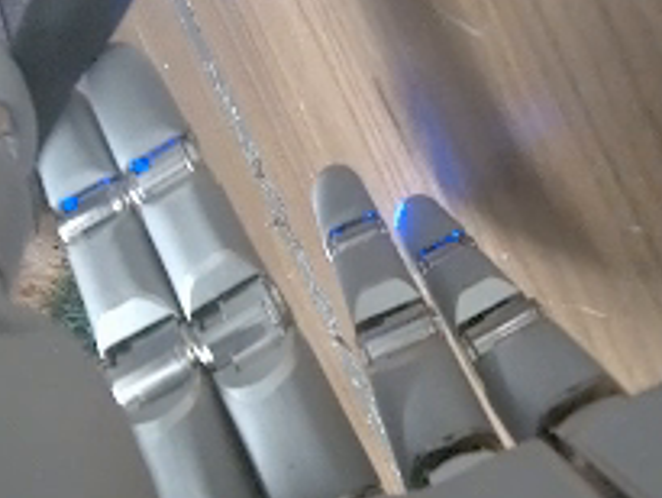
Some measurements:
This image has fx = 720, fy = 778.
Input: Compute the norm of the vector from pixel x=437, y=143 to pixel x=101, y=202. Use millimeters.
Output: 100mm
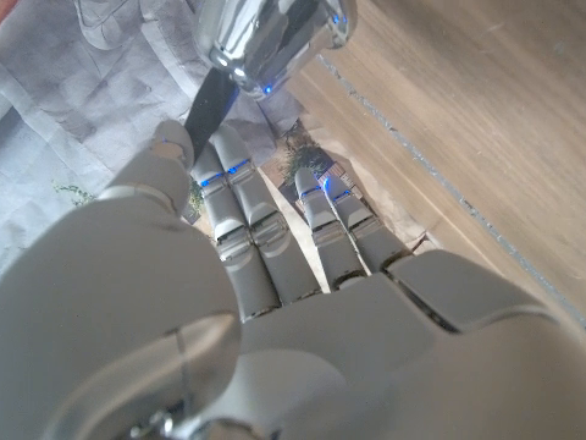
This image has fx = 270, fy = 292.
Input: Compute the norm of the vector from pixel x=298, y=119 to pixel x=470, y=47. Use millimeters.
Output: 450mm
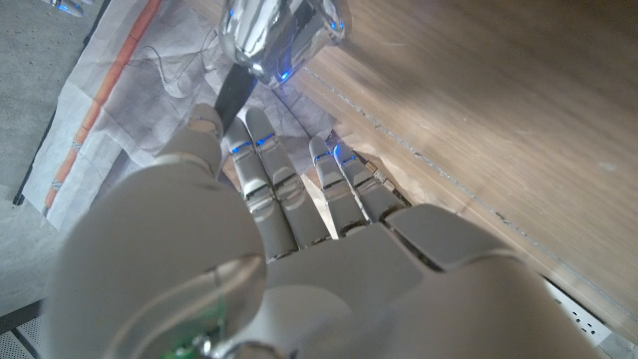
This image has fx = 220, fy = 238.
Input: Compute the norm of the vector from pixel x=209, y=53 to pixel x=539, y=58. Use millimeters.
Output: 705mm
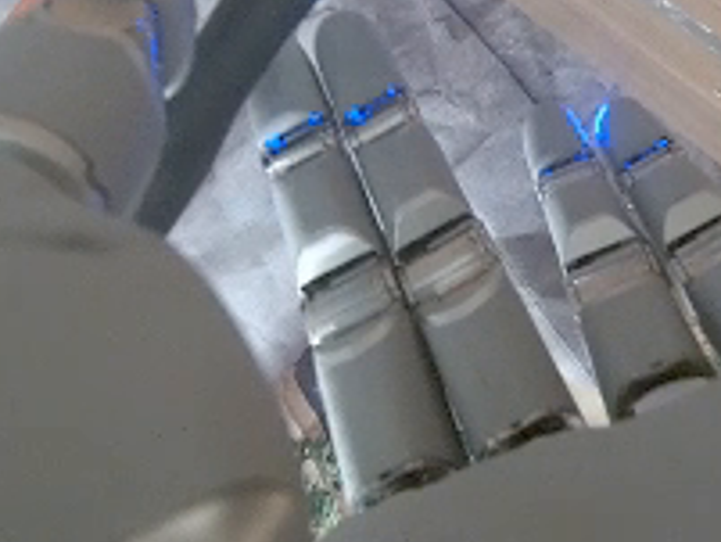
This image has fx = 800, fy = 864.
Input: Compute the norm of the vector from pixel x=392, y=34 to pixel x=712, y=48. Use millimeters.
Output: 396mm
